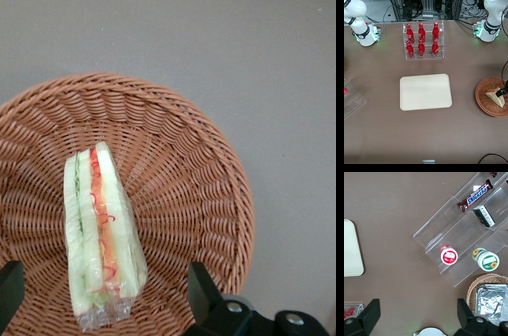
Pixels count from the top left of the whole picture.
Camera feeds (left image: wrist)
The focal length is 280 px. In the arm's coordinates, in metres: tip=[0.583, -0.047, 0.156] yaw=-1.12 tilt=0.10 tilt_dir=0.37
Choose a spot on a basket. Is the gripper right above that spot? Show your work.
Basket: pixel (4, 180)
Spot straight below the gripper: (111, 244)
Error right in the picture ≈ -0.118 m
Error up in the picture ≈ 0.041 m
Picture right, in the arm's axes = (cos(yaw), sin(yaw)) = (cos(-1.12), sin(-1.12)) = (0.436, -0.900)
Picture up, in the arm's axes = (-sin(yaw), cos(yaw)) = (0.900, 0.436)
Move = error right × picture right + error up × picture up = -0.118 × (0.436, -0.900) + 0.041 × (0.900, 0.436) = (-0.015, 0.124) m
New position = tip + move = (0.583, -0.047) + (-0.015, 0.124) = (0.568, 0.077) m
Distance to move = √((-0.015)² + 0.124²) = 0.125 m
Lined up (within 0.02 m)? 0.125 ≥ 0.02, so no
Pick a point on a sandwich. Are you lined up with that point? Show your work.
Sandwich: pixel (101, 223)
Spot straight below the gripper: (111, 244)
Error right in the picture ≈ -0.008 m
Error up in the picture ≈ 0.014 m
Picture right, in the arm's axes = (cos(yaw), sin(yaw)) = (cos(-1.12), sin(-1.12)) = (0.436, -0.900)
Picture up, in the arm's axes = (-sin(yaw), cos(yaw)) = (0.900, 0.436)
Move = error right × picture right + error up × picture up = -0.008 × (0.436, -0.900) + 0.014 × (0.900, 0.436) = (0.009, 0.013) m
New position = tip + move = (0.583, -0.047) + (0.009, 0.013) = (0.592, -0.034) m
Distance to move = √(0.009² + 0.013²) = 0.016 m
Lined up (within 0.02 m)? 0.016 < 0.02, so yes
